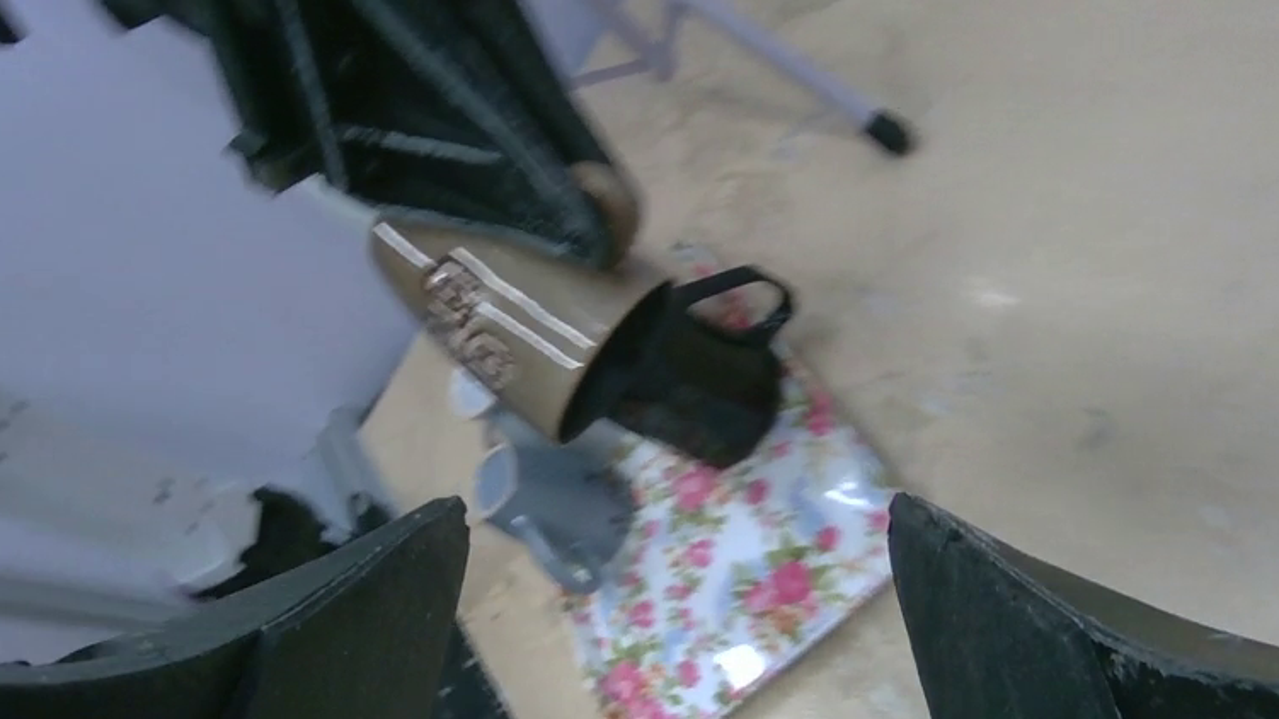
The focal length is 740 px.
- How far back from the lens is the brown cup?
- Its depth is about 0.204 m.
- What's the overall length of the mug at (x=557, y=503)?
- Approximately 0.100 m.
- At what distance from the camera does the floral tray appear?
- 0.405 m, roughly.
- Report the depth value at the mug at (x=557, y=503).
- Approximately 0.435 m.
